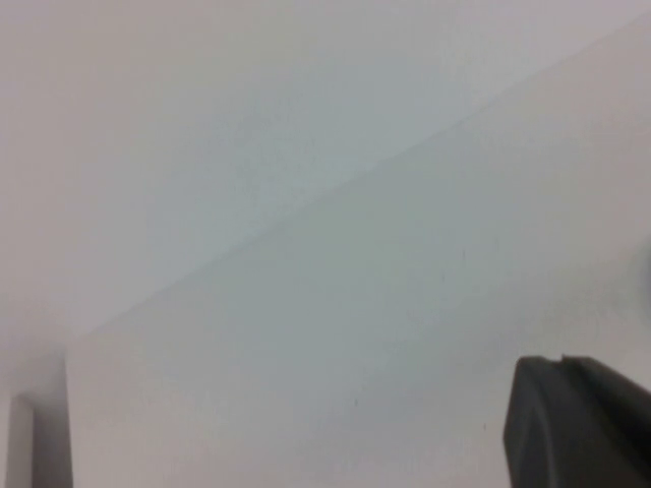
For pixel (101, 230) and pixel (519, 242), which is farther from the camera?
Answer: pixel (101, 230)
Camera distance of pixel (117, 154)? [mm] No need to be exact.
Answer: approx. 562 mm
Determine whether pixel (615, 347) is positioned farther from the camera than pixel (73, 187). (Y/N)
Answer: N
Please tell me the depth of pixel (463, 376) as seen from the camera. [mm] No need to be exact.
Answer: approx. 435 mm
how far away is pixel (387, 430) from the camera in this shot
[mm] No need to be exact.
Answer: approx. 429 mm
